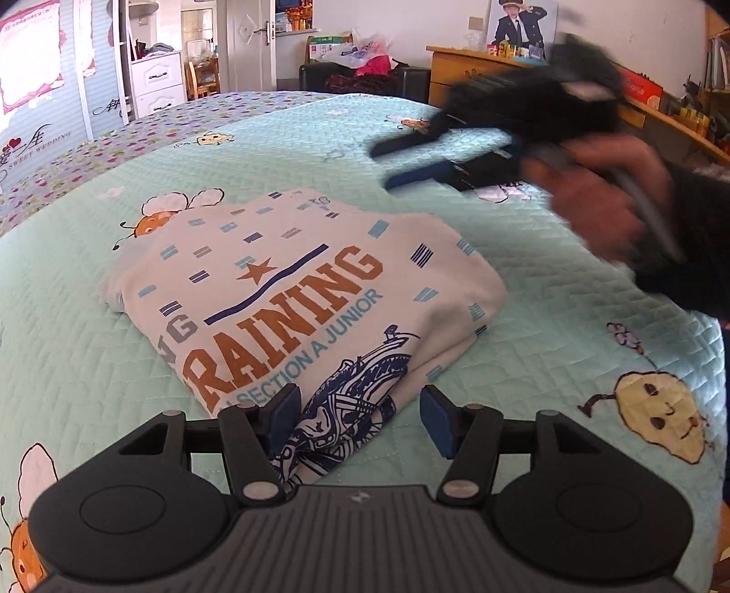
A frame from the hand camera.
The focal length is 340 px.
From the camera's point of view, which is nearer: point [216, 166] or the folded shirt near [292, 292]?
the folded shirt near [292, 292]
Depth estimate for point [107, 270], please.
Looks like 25.5 centimeters.
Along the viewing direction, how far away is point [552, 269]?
About 26.3 centimeters from the camera.
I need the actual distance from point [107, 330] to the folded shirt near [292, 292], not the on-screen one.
Best guess: 15.0 centimeters.
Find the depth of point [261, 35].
189.3 centimeters or so.
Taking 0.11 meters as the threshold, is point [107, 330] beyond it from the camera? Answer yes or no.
yes
